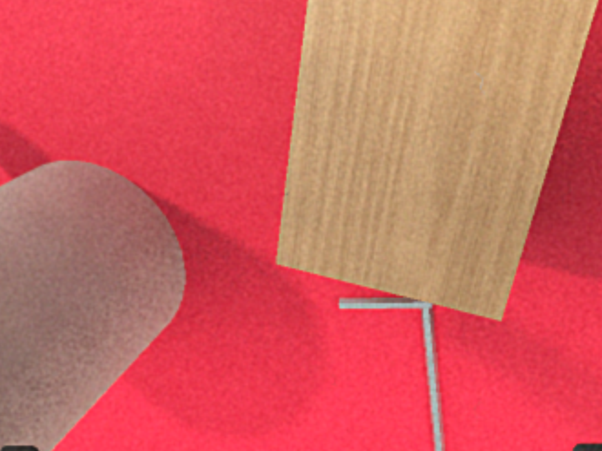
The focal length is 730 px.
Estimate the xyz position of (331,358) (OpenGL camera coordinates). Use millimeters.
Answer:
(10, -45, -244)

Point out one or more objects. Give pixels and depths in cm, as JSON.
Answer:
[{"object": "block", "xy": [442, 59], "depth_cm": 15.0}, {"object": "hex key", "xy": [431, 373], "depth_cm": 23.1}]

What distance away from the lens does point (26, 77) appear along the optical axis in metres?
0.24

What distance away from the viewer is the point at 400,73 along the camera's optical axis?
15.4cm

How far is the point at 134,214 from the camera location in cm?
22.9

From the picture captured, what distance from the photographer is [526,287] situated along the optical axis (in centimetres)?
21.4

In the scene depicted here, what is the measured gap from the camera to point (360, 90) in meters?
0.16

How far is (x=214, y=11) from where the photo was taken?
0.21m

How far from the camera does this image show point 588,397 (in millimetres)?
221

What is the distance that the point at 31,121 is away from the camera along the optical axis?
24.3cm
